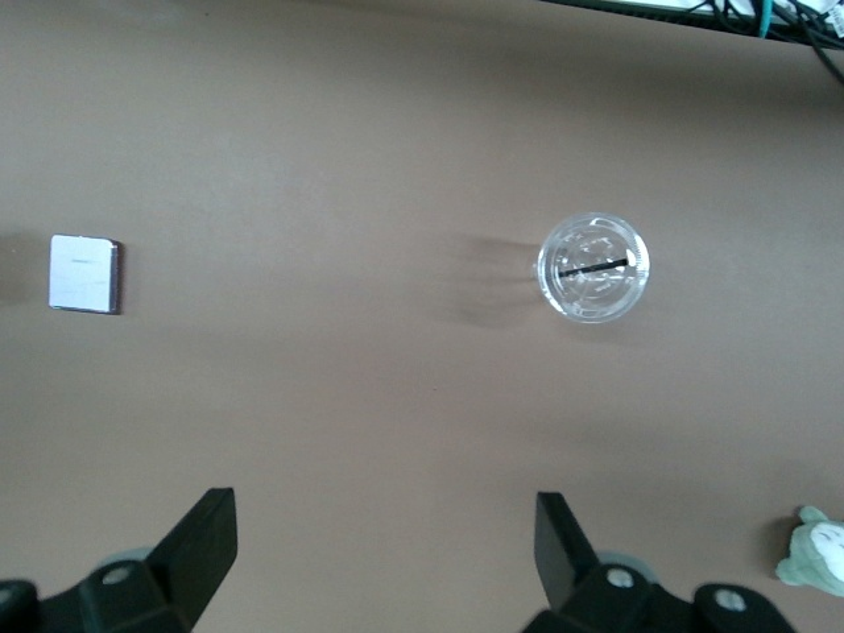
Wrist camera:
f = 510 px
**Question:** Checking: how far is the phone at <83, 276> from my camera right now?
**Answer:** 58.8cm.

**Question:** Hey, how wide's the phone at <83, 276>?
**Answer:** 8.1cm.

